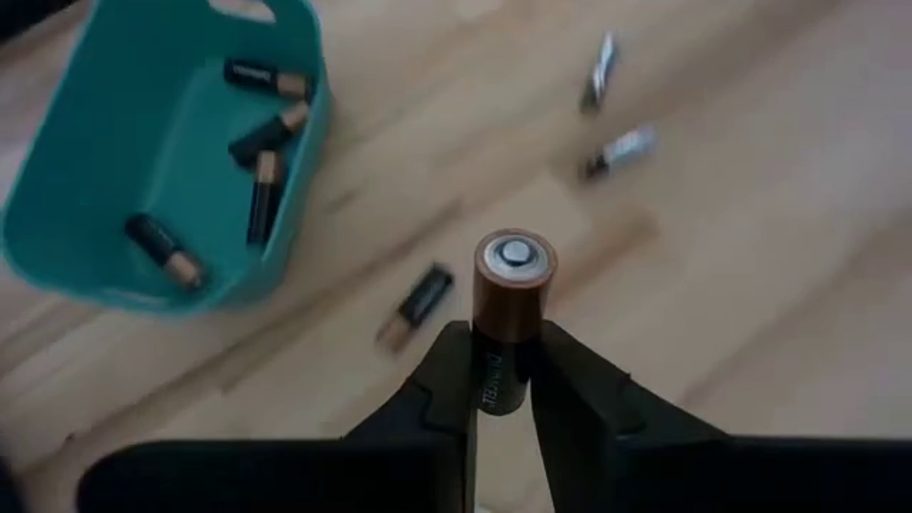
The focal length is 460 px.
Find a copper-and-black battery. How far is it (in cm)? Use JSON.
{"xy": [515, 254], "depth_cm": 8.1}
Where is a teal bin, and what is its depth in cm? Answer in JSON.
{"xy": [147, 118], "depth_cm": 23.8}
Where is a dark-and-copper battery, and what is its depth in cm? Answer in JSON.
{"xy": [271, 168], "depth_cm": 23.7}
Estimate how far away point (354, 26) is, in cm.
27.0
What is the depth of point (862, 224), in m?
0.241
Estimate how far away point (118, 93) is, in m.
0.220
